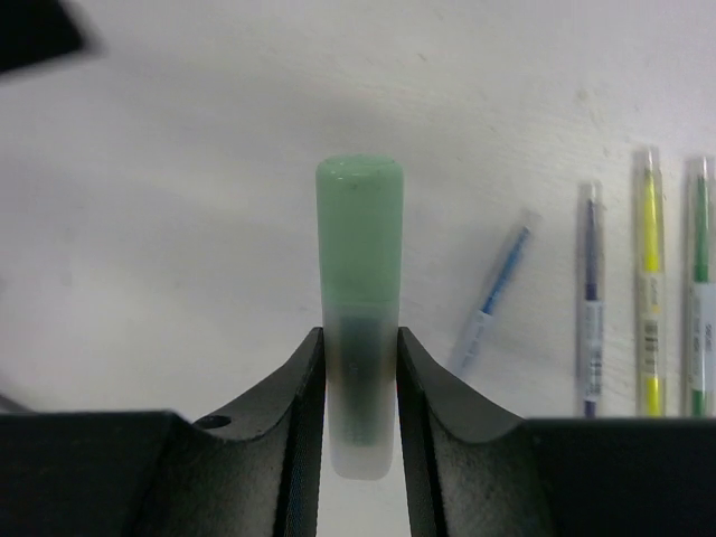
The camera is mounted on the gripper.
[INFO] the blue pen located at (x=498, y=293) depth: 21.9 centimeters
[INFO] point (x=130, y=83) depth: 26.8 centimeters
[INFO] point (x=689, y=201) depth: 19.0 centimeters
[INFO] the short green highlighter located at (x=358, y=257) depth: 12.7 centimeters
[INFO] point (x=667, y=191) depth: 19.2 centimeters
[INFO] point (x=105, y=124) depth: 27.8 centimeters
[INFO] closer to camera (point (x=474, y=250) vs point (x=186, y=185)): point (x=474, y=250)
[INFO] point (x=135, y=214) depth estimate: 28.1 centimeters
